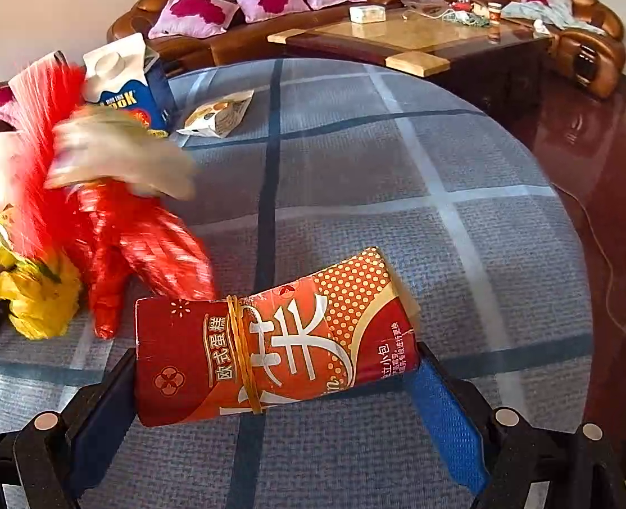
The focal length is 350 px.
**If I drew a straight line from the spot at pixel (186, 214) to the red packet near (277, 353), how long would it be, in inches? A rough figure will do. Digits only.**
6

**I want to know how far the spot at pixel (186, 214) is from the camera. (Unit: inches) A rough figure will do. Digits only.**
9

**Which is nearer in depth, the red packet near (277, 353) or the blue carton near (131, 94)?**
red packet

**the depth at the spot at pixel (118, 5), in inches? A rough figure will do. Digits only.**
69

**Farther one, the spot at pixel (317, 223) or the spot at pixel (309, 94)?**
spot at pixel (309, 94)

**Say the depth of the spot at pixel (19, 272). (Unit: inches) A rough figure will do. Digits only.**
5

**please estimate depth for the spot at pixel (93, 233)
(Unit: inches) A rough figure will do. Digits only.**
6

